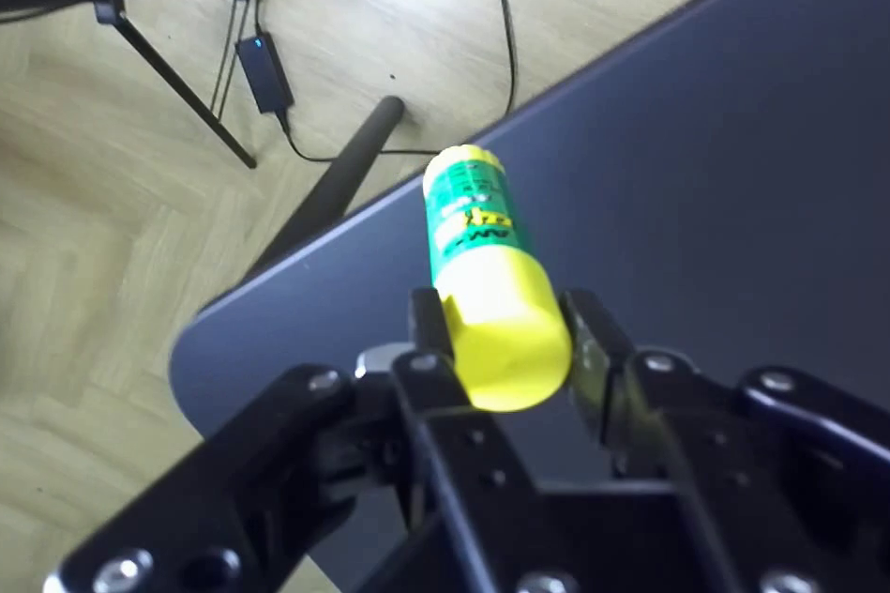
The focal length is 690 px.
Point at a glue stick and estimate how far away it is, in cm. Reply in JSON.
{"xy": [509, 333], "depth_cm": 15.3}
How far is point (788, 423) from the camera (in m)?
0.11
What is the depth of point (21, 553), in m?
1.65
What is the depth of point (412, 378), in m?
0.12
